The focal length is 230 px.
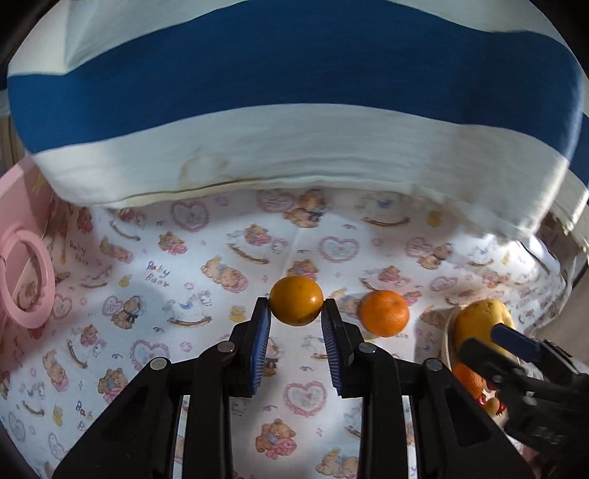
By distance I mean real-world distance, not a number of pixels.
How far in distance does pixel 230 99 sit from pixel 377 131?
71 millimetres

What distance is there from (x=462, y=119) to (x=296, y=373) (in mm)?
210

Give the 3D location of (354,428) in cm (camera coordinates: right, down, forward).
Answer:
(5.1, 15.0, 13.7)

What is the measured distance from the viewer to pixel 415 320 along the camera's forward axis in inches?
9.53

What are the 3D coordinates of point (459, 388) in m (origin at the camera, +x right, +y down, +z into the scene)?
(0.054, 0.046, 0.048)

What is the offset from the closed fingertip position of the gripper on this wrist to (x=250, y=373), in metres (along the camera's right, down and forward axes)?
(-0.015, 0.010, -0.061)

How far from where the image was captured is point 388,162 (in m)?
0.10

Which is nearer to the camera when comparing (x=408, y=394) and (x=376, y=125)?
(x=408, y=394)

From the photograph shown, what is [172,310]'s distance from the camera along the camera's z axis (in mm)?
181

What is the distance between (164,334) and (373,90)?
0.730 ft

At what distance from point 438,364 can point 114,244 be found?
28.0cm

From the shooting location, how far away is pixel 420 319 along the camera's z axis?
0.804ft

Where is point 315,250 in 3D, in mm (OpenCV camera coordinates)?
(20, 3, 201)

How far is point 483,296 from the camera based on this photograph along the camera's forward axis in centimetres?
22.5

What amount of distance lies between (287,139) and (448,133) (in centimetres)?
8.1

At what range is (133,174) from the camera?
0.10 metres

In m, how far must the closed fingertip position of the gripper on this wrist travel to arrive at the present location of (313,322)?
0.09

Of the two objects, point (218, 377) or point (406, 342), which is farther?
point (406, 342)

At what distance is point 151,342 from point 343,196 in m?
0.20

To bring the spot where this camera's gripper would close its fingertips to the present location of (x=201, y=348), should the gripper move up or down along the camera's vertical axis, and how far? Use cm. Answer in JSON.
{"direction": "down", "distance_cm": 5.0}

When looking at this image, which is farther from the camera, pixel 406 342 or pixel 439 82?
pixel 406 342

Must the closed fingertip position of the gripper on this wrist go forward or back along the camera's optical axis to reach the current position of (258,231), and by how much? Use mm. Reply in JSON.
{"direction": "forward", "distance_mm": 59}

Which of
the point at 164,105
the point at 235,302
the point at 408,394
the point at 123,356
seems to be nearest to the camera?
the point at 408,394

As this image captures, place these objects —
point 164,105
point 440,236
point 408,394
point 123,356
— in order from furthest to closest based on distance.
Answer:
point 440,236, point 123,356, point 164,105, point 408,394

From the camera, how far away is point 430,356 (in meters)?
0.20

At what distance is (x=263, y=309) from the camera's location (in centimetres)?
10.7

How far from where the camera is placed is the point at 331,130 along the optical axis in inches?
3.69
